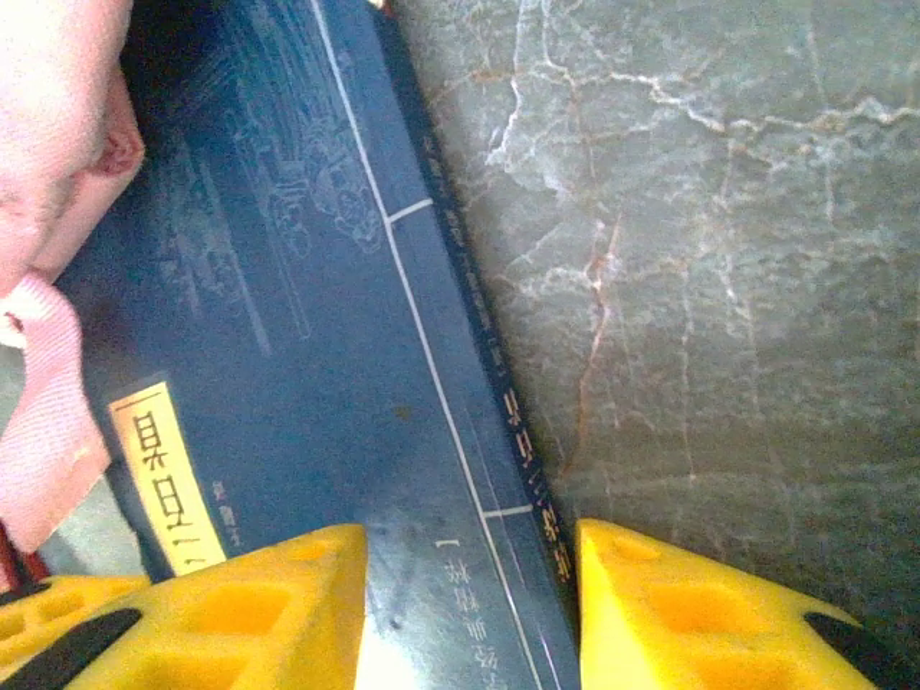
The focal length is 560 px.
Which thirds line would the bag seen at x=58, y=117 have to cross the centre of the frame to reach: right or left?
Right.

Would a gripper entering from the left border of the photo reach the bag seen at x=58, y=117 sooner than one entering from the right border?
Yes.

